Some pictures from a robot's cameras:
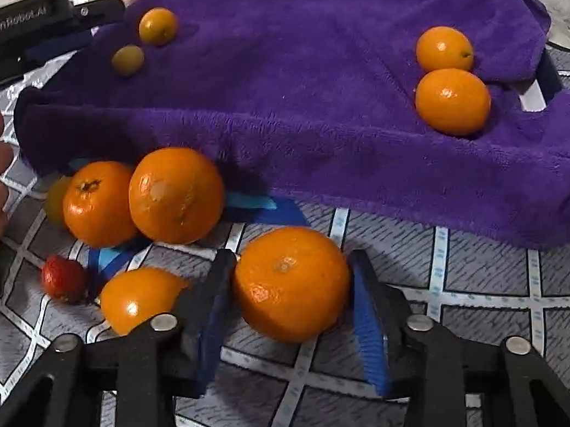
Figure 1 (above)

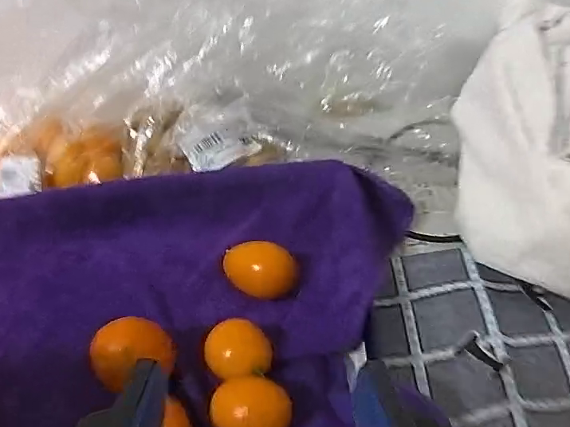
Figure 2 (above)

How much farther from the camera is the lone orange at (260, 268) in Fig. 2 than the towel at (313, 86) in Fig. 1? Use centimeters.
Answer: 7.3
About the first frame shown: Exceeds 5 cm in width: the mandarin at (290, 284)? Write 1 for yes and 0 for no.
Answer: 0
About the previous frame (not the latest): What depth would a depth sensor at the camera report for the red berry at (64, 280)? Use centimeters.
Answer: 12.2
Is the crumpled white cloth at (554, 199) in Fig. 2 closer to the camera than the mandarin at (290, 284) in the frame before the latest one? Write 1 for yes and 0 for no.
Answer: 0
